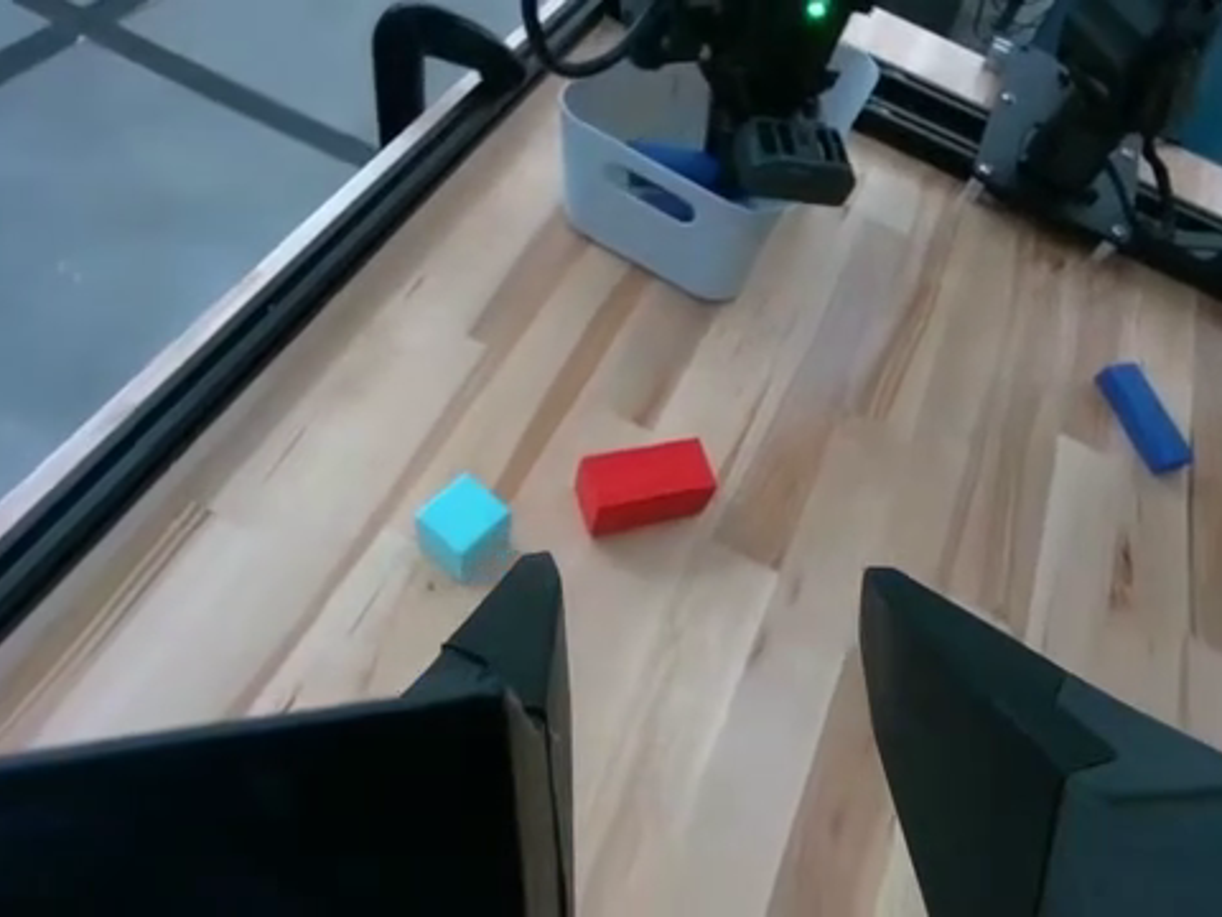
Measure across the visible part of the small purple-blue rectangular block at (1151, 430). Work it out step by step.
Physical size: about 7.7 cm
Opposite edges: (1110, 365), (1175, 468)
Apparent size = sqrt((1175 - 1110)^2 + (468 - 365)^2) = 122 px
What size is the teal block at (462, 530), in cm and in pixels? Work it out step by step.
Physical size: about 4.0 cm
Opposite edges: (432, 562), (496, 497)
Apparent size = sqrt((496 - 432)^2 + (562 - 497)^2) = 91 px
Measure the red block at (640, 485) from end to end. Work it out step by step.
Physical size: about 6.5 cm
Opposite edges: (578, 500), (712, 469)
Apparent size = sqrt((712 - 578)^2 + (500 - 469)^2) = 138 px
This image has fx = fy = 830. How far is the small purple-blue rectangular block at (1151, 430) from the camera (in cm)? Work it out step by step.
Distance from the camera = focal length * physical size / apparent size = 830 * 7.7 / 122 = 52.4 cm
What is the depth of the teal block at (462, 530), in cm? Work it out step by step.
Distance from the camera = focal length * physical size / apparent size = 830 * 4.0 / 91 = 36.5 cm
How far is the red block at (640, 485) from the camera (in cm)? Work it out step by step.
Distance from the camera = focal length * physical size / apparent size = 830 * 6.5 / 138 = 39.1 cm
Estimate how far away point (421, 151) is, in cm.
47.9
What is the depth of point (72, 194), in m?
1.47
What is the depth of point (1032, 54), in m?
0.69
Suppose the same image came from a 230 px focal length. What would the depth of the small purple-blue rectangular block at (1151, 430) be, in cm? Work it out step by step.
Distance from the camera = focal length * physical size / apparent size = 230 * 7.7 / 122 = 14.5 cm
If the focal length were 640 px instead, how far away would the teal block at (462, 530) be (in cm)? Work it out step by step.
Distance from the camera = focal length * physical size / apparent size = 640 * 4.0 / 91 = 28.1 cm
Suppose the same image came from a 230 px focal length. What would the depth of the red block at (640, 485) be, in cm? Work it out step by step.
Distance from the camera = focal length * physical size / apparent size = 230 * 6.5 / 138 = 10.8 cm
